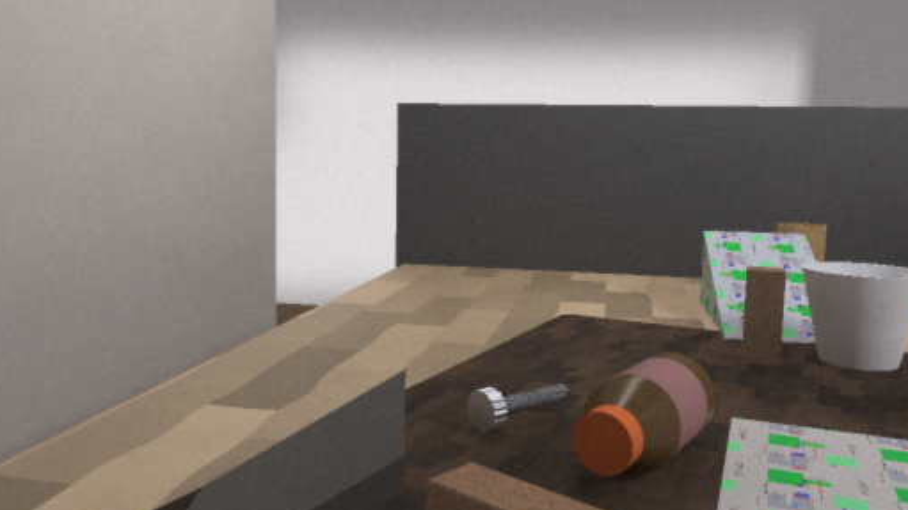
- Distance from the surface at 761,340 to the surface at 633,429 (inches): 11.2 in
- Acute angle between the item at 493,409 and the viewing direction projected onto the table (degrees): 51 degrees
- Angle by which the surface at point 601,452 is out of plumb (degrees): 0 degrees
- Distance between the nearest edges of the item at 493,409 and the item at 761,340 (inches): 7.7 in
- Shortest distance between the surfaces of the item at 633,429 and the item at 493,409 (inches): 1.7 in
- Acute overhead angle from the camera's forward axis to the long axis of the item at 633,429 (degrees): 34 degrees
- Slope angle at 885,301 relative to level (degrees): 77 degrees
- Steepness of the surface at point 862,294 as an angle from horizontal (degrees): 77 degrees
